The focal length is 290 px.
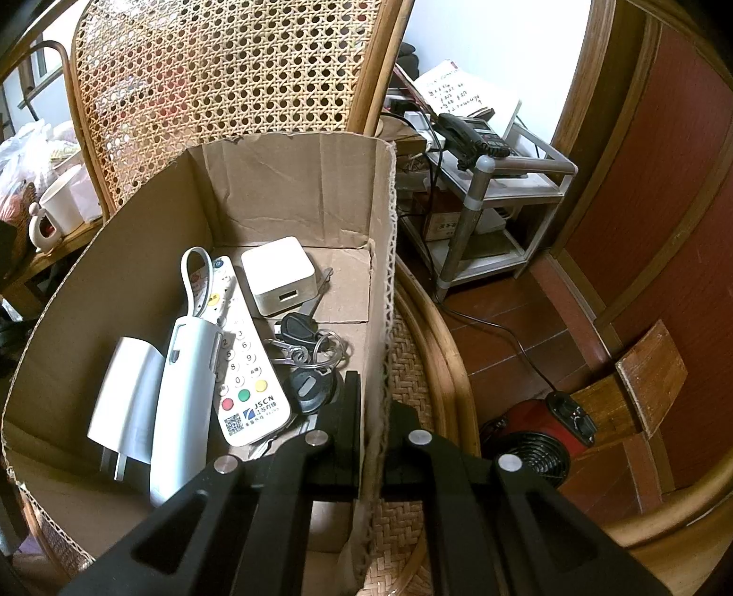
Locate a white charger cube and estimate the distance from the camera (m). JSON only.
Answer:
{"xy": [279, 276], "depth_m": 0.191}

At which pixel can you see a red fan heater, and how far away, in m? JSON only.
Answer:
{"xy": [541, 432], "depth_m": 0.407}

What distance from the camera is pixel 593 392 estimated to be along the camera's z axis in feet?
1.539

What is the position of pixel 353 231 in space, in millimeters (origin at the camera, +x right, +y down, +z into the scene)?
(-11, -54, 232)

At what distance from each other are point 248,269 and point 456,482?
0.610 feet

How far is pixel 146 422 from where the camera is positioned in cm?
11.0

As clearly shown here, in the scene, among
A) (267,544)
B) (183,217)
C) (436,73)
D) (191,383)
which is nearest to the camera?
(267,544)

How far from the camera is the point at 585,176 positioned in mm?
635

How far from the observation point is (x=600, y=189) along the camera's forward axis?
62.2cm

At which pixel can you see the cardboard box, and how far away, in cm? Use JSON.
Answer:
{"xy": [291, 181], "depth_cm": 20.1}

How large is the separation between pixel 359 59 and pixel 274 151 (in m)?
0.115

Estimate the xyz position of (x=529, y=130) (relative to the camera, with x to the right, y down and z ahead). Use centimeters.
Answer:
(44.0, -45.6, 60.2)

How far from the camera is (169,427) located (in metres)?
0.112

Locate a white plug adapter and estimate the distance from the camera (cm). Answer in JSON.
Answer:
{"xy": [125, 399], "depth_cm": 10.2}

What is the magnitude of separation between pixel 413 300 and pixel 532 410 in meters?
0.422

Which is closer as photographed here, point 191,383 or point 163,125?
point 191,383

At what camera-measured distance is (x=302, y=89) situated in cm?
20.6

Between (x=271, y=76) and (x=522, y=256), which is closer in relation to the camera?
(x=271, y=76)

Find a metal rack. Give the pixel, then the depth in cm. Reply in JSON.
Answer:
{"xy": [489, 200], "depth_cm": 50.2}

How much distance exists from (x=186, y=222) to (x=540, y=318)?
900 millimetres

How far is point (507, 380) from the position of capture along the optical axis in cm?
66.3

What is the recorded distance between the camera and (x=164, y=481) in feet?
0.312
